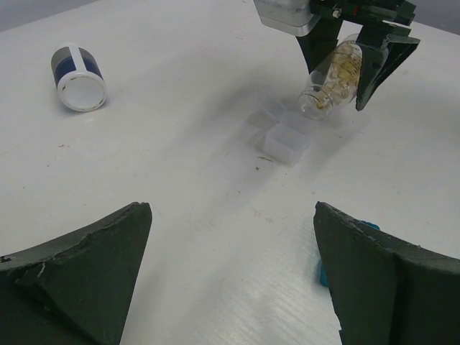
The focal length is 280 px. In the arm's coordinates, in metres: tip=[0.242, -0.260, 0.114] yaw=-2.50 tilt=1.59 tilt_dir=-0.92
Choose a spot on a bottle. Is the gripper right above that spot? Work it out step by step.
Bottle: pixel (329, 93)
Spot straight below the gripper: (225, 276)
Offset right in the image ≈ 0.096 m
Offset up in the image ≈ 0.160 m
Image right, in the arm's axes = (cos(yaw), sin(yaw)) = (cos(-2.50), sin(-2.50)) = (-0.801, -0.598)
Image up, in the arm's axes = (-sin(yaw), cos(yaw)) = (0.598, -0.801)
Move = offset right × image right + offset up × image up = 0.096 × (-0.801, -0.598) + 0.160 × (0.598, -0.801) = (0.019, -0.186) m
Target = tip + move = (0.242, -0.260) + (0.019, -0.186) = (0.261, -0.446) m
Length of the move = √(0.019² + (-0.186)²) = 0.187 m
Lined up (within 0.02 m)? 0.187 ≥ 0.02, so no
